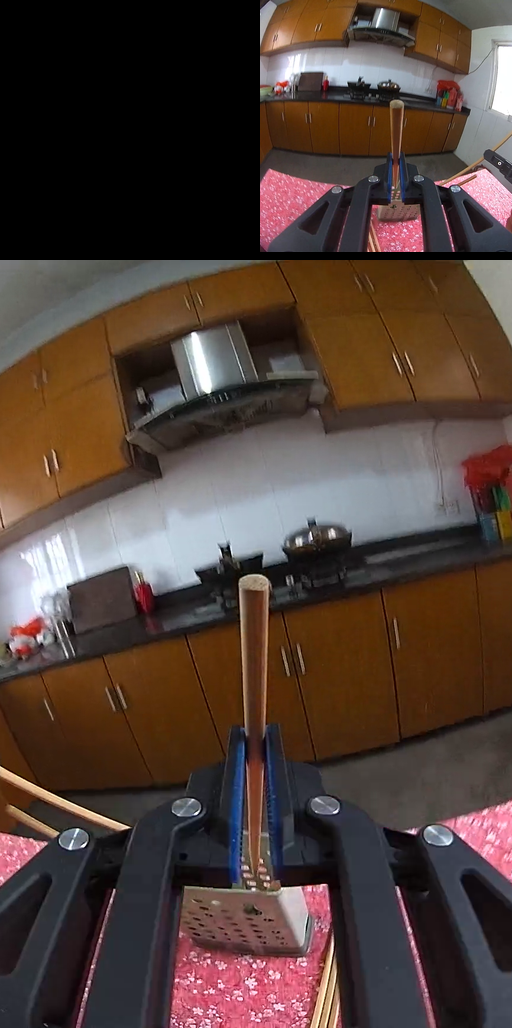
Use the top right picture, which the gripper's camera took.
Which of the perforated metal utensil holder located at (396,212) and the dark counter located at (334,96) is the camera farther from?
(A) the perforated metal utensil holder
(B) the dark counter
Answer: B
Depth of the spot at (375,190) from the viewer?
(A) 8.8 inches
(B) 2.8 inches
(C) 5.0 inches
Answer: B
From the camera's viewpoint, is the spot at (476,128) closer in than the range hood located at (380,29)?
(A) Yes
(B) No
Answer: B
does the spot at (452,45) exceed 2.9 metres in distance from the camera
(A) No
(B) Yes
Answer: A
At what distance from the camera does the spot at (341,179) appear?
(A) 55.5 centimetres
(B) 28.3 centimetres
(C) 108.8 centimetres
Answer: C
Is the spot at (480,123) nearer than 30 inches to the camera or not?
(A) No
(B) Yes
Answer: A
